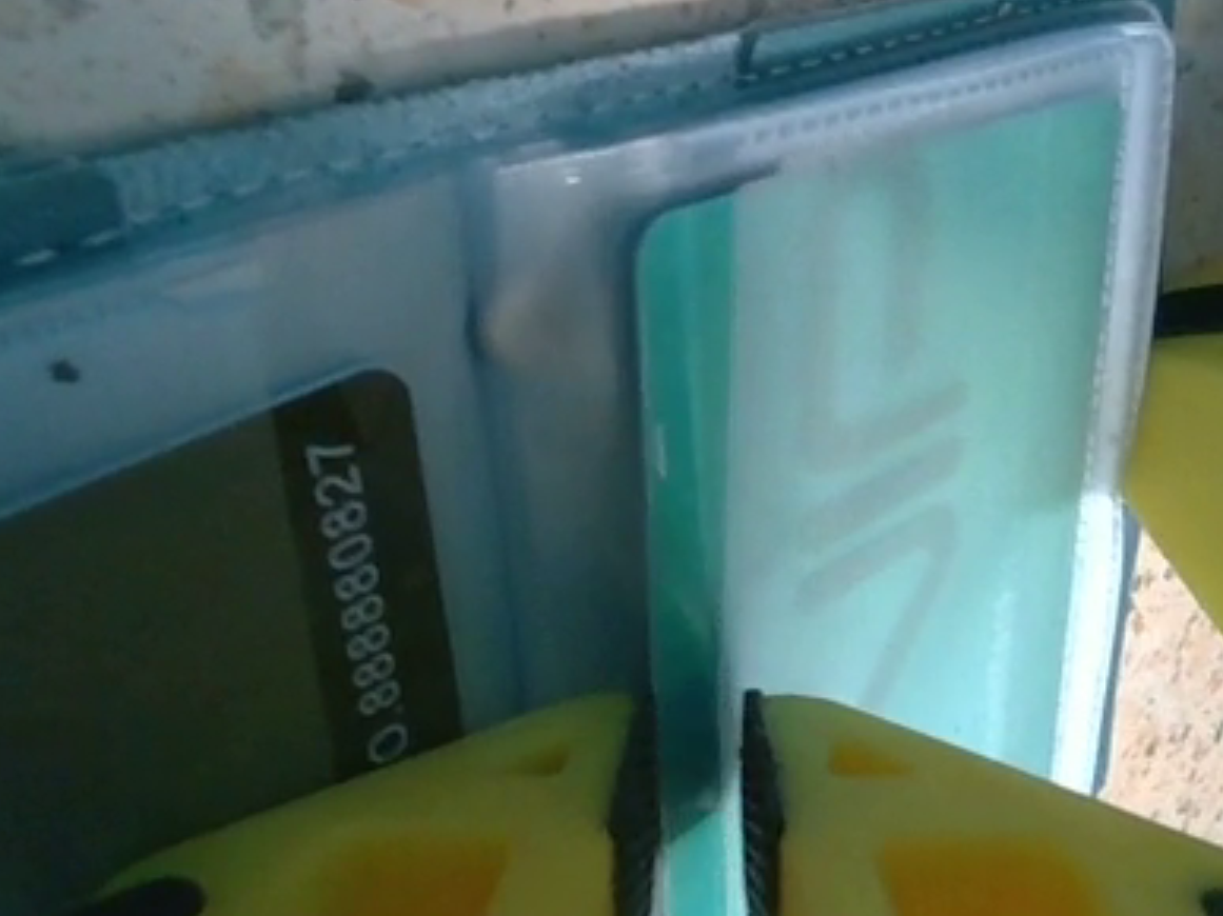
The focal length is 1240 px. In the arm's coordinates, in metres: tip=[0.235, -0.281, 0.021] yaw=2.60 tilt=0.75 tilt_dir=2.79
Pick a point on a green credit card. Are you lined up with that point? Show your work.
Green credit card: at (905, 465)
Spot straight below the gripper: (699, 756)
Error right in the image ≈ 0.022 m
Error up in the image ≈ 0.017 m
Image right, in the arm's axes = (cos(yaw), sin(yaw)) = (cos(2.60), sin(2.60)) = (-0.857, 0.516)
Image up, in the arm's axes = (-sin(yaw), cos(yaw)) = (-0.516, -0.857)
Move = error right · image right + error up · image up = 0.022 · (-0.857, 0.516) + 0.017 · (-0.516, -0.857) = (-0.028, -0.003) m
New position = tip + move = (0.235, -0.281) + (-0.028, -0.003) = (0.207, -0.284) m
Distance to move = √((-0.028)² + (-0.003)²) = 0.028 m
Lined up (within 0.02 m)? 0.028 ≥ 0.02, so no
